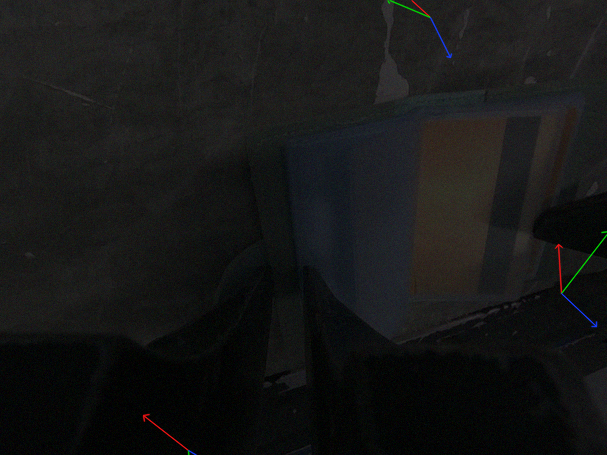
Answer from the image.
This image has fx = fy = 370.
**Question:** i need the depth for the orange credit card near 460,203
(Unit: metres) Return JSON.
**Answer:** {"estimate_m": 0.163}

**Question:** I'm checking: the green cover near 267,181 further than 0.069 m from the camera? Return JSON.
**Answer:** {"estimate": true}

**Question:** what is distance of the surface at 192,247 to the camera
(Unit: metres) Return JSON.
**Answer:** {"estimate_m": 0.135}

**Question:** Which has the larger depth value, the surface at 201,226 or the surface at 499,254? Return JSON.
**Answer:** {"estimate": "surface at 499,254"}

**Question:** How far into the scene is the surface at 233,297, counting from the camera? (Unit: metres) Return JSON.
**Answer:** {"estimate_m": 0.105}

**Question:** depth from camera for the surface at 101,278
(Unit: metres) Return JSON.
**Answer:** {"estimate_m": 0.126}

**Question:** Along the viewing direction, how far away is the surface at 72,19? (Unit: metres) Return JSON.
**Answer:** {"estimate_m": 0.096}

